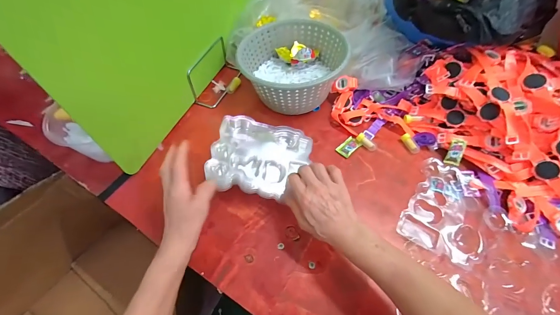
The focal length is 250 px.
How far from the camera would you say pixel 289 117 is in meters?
0.58

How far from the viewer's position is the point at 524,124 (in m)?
0.45

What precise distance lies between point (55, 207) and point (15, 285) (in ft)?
0.81

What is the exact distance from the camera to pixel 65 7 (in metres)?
0.32

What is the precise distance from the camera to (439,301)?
28.1 cm

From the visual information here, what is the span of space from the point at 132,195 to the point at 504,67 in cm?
75.3

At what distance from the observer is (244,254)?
416mm

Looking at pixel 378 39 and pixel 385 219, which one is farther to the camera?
pixel 378 39

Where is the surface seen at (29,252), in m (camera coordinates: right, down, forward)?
(-0.624, 0.236, 0.627)

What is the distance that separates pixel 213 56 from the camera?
60.1 cm

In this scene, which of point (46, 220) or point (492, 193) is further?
point (46, 220)

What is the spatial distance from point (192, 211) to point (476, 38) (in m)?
0.55

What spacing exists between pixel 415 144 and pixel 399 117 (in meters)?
0.07

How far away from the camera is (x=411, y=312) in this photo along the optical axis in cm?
28.8

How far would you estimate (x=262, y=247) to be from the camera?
423 mm

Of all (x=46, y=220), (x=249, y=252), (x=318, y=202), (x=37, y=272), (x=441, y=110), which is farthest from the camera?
(x=37, y=272)

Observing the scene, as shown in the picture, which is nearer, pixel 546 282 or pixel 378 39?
pixel 546 282

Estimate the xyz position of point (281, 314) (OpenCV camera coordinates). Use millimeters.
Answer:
(3, 234, 373)

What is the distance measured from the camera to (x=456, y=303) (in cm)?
27.7

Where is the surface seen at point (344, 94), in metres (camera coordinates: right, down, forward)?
(0.147, -0.143, 0.574)

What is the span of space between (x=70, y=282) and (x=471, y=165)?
1083mm

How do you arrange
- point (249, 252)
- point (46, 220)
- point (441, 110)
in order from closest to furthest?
point (249, 252) → point (441, 110) → point (46, 220)

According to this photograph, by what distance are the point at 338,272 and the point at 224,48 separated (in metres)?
0.55
